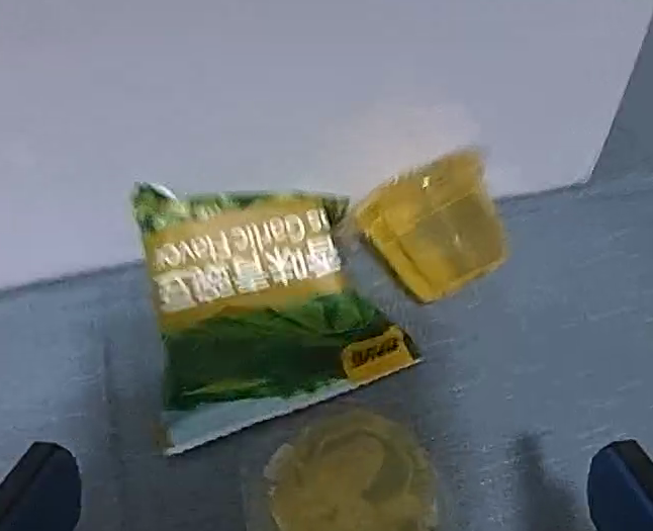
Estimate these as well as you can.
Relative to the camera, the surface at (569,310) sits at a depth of 18 cm.
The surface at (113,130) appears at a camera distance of 14 cm.
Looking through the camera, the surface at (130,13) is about 12 cm away.
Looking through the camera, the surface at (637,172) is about 23 cm away.
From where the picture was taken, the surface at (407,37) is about 15 cm away.
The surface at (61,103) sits 13 cm from the camera.
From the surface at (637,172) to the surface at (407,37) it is 13 cm.
